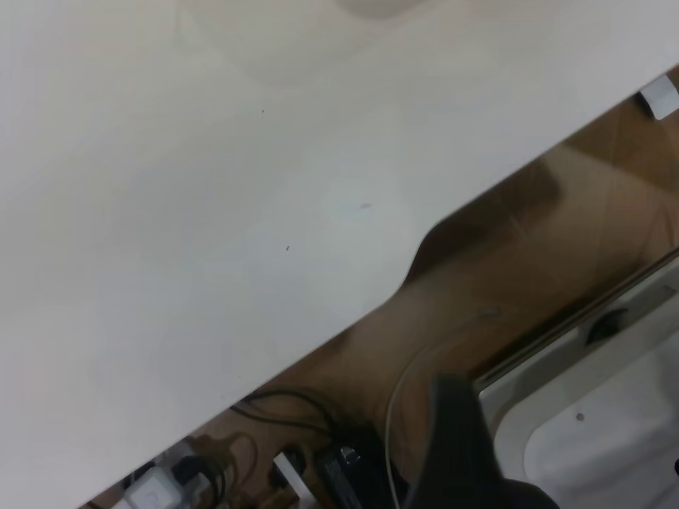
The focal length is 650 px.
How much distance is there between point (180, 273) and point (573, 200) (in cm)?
92.9

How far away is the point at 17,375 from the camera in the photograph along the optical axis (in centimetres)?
43.0

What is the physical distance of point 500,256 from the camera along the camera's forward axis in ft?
3.86

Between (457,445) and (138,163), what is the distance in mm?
393

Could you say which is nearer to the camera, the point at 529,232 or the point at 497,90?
the point at 497,90

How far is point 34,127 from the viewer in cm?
44.5

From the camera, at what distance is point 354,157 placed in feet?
1.46

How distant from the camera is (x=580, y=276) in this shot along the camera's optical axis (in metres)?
1.18

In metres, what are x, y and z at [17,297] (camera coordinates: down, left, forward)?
(0.023, 0.218, 0.435)

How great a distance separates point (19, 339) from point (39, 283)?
1.53 inches

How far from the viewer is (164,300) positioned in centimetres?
43.5

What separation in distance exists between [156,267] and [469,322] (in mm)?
805

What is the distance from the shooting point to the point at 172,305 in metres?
0.43

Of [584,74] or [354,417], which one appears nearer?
[584,74]

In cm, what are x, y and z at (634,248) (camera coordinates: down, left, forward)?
(-2.5, -52.4, 119.3)

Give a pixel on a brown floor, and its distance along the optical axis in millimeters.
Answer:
[530,266], 1176 millimeters

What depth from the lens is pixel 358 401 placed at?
44.34 inches

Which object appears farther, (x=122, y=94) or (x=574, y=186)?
(x=574, y=186)
